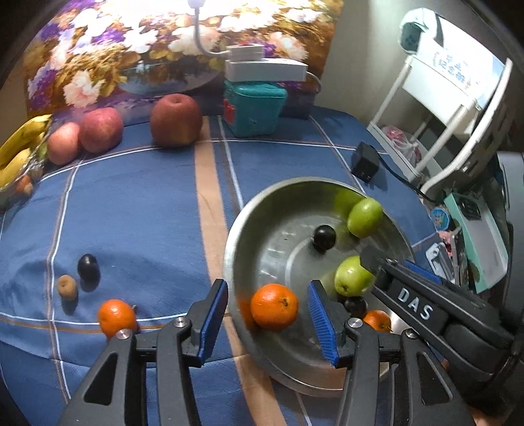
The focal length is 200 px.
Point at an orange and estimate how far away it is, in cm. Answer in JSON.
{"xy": [273, 303], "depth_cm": 15.0}
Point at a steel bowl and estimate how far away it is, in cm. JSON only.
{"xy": [270, 242], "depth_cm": 21.3}
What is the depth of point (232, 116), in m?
0.27
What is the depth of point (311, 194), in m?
0.24
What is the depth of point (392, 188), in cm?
33.3
